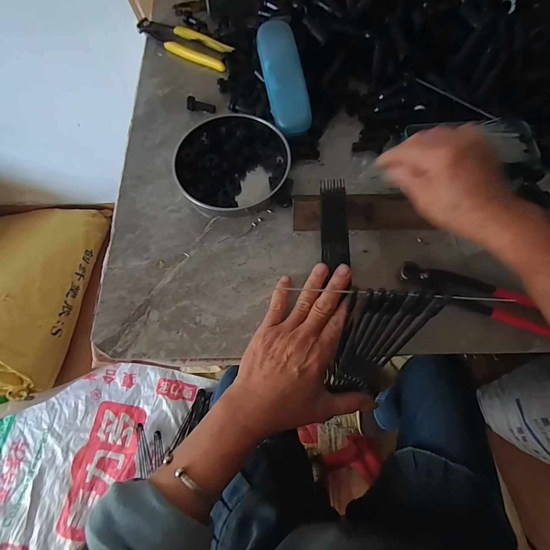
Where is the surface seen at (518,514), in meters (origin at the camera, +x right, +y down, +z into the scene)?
(0.756, 0.744, 0.966)

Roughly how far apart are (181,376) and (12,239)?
2.430ft

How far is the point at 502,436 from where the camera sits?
3.201 ft

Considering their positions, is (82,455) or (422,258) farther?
(82,455)

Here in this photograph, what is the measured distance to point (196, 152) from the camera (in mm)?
391

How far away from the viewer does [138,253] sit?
0.368m

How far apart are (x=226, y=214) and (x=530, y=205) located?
296mm

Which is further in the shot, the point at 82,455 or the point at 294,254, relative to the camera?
the point at 82,455

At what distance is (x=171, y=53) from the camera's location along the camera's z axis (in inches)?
19.21

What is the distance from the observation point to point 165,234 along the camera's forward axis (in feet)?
1.233

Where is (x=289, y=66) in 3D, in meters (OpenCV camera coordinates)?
(0.018, -0.266, 0.398)

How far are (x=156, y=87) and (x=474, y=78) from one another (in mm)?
451

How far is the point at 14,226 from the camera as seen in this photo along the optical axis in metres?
1.104

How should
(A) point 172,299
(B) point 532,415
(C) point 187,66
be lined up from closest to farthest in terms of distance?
(A) point 172,299
(C) point 187,66
(B) point 532,415

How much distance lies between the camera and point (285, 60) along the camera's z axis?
39.6 cm

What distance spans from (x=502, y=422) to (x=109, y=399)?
1255mm

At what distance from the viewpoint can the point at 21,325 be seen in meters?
0.949

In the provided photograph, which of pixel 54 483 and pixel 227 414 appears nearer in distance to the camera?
pixel 227 414

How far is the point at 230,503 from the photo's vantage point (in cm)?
42.5

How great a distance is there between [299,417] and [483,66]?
1.664 feet

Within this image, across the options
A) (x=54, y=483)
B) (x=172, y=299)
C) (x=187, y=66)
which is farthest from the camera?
(x=54, y=483)

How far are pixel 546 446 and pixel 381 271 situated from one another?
89.5 centimetres

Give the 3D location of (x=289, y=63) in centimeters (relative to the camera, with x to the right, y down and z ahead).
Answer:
(1.8, -27.0, 39.8)
